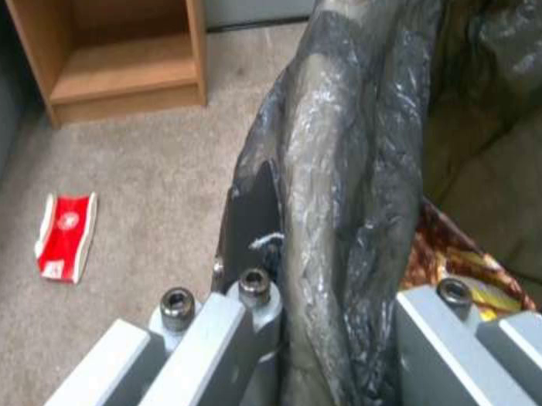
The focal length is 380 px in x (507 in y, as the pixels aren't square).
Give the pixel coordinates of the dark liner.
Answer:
(362,163)

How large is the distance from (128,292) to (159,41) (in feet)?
1.918

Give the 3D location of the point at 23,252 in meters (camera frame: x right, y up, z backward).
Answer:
(-0.481, -0.072, -0.694)

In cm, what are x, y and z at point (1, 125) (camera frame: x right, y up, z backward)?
(-61.5, 13.3, -80.2)

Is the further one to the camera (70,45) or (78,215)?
(70,45)

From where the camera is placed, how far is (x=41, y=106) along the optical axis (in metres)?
0.958

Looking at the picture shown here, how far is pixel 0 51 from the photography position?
81.0 cm

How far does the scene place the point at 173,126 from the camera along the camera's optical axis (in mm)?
897

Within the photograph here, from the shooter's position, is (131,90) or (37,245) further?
(131,90)

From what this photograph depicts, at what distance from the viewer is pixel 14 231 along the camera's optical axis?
2.370 ft

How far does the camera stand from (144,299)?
62.8cm

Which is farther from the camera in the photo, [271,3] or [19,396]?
[271,3]

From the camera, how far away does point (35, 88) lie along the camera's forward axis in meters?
0.978

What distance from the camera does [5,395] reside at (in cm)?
54.2

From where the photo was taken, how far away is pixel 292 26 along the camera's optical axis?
3.784 feet

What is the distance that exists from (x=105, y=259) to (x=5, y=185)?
1.101ft

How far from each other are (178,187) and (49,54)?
1.464ft

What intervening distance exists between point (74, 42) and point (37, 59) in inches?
8.48
